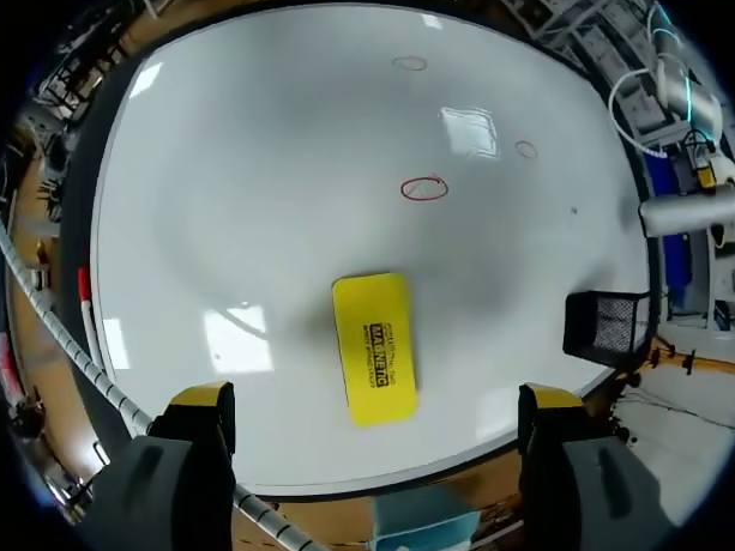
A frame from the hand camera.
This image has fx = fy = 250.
1. camera distance: point column 505, row 223 less than point column 368, row 399? (yes/no)
no
2. I'm trying to tell which is farther from the camera, point column 309, row 405 or point column 528, row 195.
point column 528, row 195
3. So how far away from us is point column 457, row 428 in this picture?
about 198 millimeters
4. Tell me the distance from the camera to point column 449, row 337.
about 198 millimeters
5. How far off is point column 420, row 169 from whoever took this picture?
about 198 millimeters
